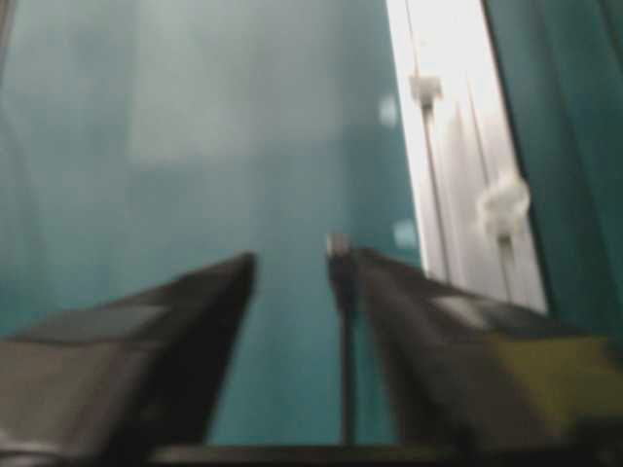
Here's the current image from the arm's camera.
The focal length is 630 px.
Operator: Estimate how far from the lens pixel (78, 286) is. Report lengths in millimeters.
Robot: About 422mm.
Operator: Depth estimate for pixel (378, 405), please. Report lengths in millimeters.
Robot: Around 354mm.
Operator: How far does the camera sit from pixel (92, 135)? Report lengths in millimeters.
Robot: Roughly 468mm from the viewpoint.
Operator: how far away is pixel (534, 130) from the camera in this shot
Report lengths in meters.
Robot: 0.399m, roughly.
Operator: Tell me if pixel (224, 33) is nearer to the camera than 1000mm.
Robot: yes
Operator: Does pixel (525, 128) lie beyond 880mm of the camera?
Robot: no
